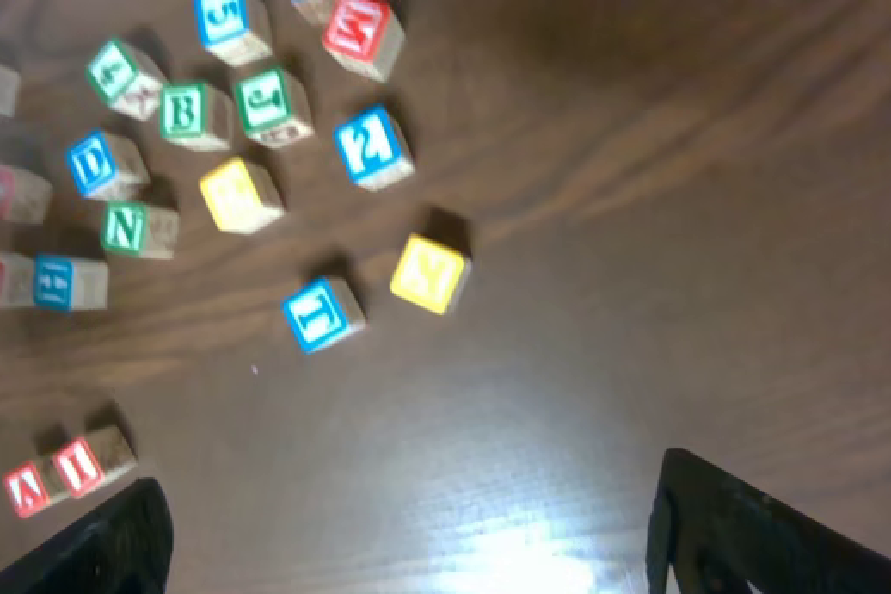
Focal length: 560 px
Q: If I want a cropped picture showing the red-bordered cube at x=78, y=464 without the blue cube at x=372, y=143, should I cut from the right or left side?
A: right
Q: Suppose a tracker confused the two and placed the blue cube at x=372, y=143 at the red-bordered cube at x=78, y=464's location. In the image, is its error toward the left or right?
A: left
